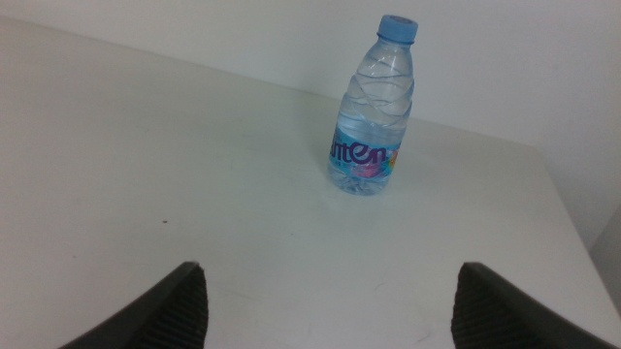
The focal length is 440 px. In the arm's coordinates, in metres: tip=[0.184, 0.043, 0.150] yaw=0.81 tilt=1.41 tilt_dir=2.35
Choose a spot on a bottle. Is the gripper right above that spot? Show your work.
Bottle: at (374, 111)
Going straight down, the gripper lands: below the image
Gap right in the image ≈ 0.057 m
Gap up in the image ≈ 0.271 m
Image right, in the arm's axes = (cos(yaw), sin(yaw)) = (cos(0.81), sin(0.81)) = (0.689, 0.724)
Image up, in the arm's axes = (-sin(yaw), cos(yaw)) = (-0.724, 0.689)
Move = gap right × image right + gap up × image up = 0.057 × (0.689, 0.724) + 0.271 × (-0.724, 0.689) = (-0.157, 0.228) m
Target = tip + move = (0.184, 0.043) + (-0.157, 0.228) = (0.027, 0.271) m
Distance to move = √((-0.157)² + 0.228²) = 0.277 m
Lined up (within 0.02 m)? 0.277 ≥ 0.02, so no
